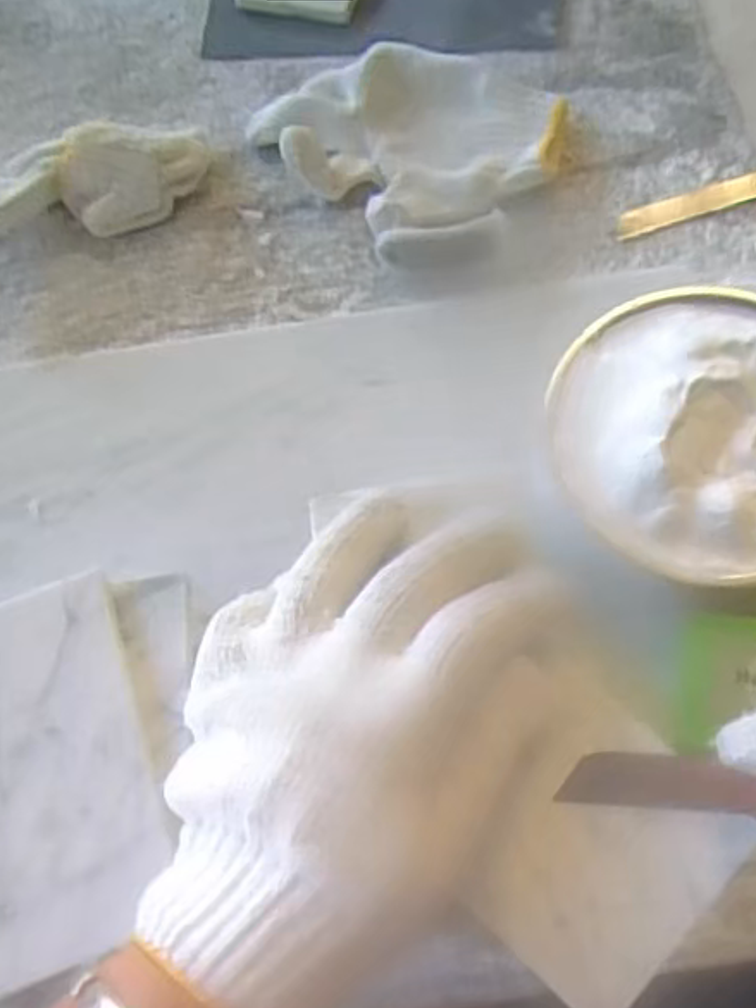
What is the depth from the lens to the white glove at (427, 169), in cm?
55.5
